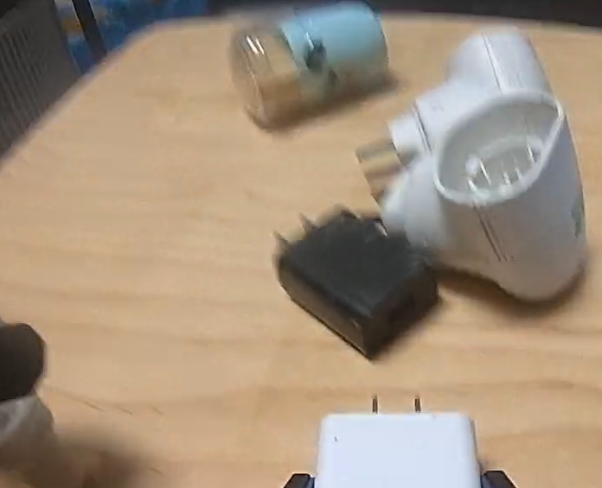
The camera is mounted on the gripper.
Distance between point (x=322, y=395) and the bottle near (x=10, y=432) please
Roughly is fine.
Approximately 4 inches.
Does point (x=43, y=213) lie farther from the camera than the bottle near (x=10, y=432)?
yep
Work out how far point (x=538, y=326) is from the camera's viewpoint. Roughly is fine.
Somewhere near 8 inches.
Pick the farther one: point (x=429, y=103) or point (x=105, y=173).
That would be point (x=105, y=173).
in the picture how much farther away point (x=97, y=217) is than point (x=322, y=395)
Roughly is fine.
Looks like 4 inches.
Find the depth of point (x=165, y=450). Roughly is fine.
8 inches, roughly.
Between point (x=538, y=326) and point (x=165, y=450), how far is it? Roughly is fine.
~5 inches
